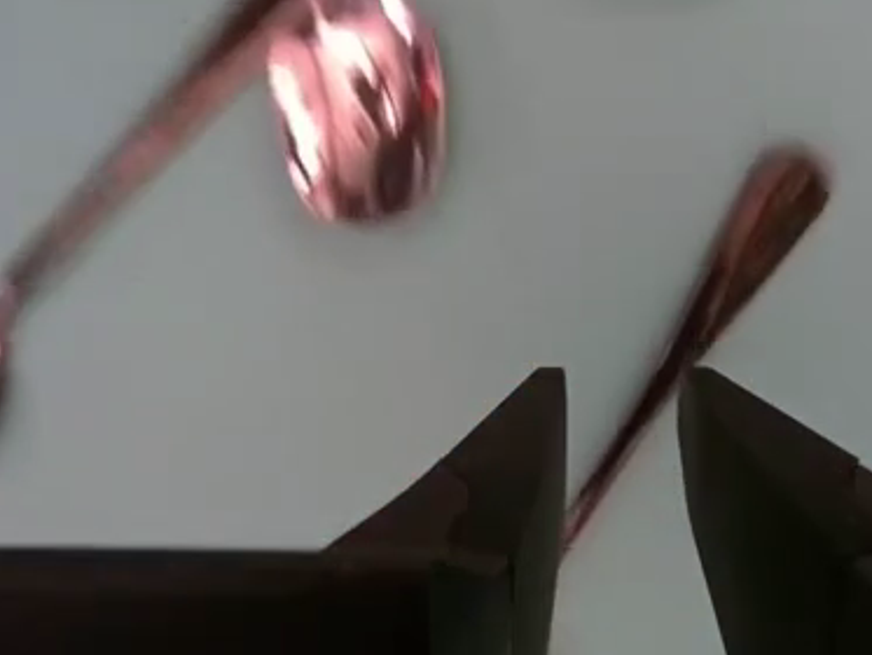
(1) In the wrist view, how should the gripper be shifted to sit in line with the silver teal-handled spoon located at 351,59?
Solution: left 5.1 cm and up 4.2 cm
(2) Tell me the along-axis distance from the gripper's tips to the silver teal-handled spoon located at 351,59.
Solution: 6.4 cm
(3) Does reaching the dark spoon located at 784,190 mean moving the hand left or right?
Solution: right
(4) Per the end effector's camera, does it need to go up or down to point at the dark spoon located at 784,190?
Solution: up
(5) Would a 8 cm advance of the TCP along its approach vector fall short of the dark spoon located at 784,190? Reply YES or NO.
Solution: NO
